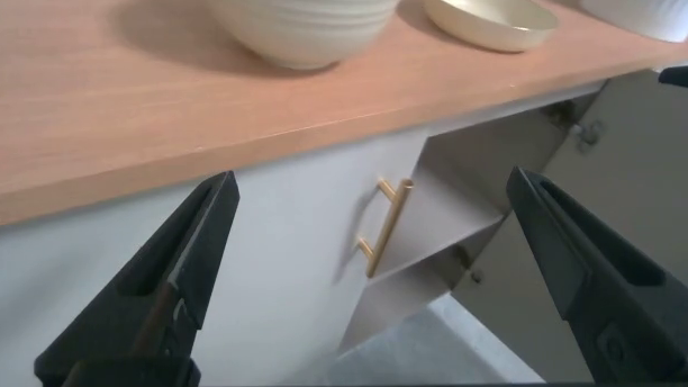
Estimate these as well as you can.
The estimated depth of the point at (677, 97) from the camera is 18.6 in.
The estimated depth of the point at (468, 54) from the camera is 13.3 in.
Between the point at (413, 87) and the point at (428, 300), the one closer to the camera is the point at (413, 87).
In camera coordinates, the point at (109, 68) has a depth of 8.2 in.
